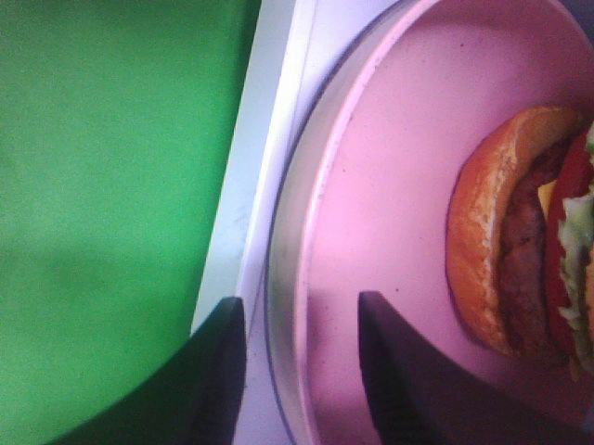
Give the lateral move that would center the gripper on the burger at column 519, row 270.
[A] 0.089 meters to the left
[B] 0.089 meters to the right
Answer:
[B]
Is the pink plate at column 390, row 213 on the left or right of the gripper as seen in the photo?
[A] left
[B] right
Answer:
[B]
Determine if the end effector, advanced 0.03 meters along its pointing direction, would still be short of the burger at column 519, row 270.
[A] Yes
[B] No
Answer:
[A]
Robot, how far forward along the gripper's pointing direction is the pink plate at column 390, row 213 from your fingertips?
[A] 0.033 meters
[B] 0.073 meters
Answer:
[B]
